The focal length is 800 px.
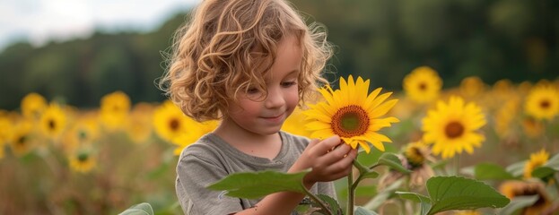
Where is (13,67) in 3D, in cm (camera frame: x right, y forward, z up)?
(-857, 2595, 129)

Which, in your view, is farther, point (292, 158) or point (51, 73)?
point (51, 73)

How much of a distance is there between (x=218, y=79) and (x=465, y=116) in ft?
4.06

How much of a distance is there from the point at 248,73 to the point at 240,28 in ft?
0.32

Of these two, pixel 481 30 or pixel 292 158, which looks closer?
pixel 292 158

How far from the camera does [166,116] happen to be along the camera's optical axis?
3463 millimetres

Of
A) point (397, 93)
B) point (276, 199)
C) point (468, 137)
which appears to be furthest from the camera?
point (397, 93)

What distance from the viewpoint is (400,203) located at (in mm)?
2027

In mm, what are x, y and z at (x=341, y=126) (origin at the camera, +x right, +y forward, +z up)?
(87, 1131, -27)

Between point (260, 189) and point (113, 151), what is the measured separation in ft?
14.2

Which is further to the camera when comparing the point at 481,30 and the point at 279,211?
the point at 481,30

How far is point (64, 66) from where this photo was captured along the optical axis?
2469cm

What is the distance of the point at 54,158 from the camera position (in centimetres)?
410

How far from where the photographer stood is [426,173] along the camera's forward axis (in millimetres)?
1967

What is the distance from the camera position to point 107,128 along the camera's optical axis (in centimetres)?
580

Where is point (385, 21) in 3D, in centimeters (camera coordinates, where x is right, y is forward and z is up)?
(264, 2005, 213)

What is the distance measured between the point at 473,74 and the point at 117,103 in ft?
40.0

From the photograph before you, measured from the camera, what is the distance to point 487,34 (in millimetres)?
17703

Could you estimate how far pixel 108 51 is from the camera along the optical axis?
81.0 ft

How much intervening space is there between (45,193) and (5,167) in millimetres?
488

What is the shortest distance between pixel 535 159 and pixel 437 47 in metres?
15.9

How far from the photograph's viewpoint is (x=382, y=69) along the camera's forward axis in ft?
59.4

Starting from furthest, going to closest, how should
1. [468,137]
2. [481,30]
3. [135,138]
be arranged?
[481,30] > [135,138] > [468,137]
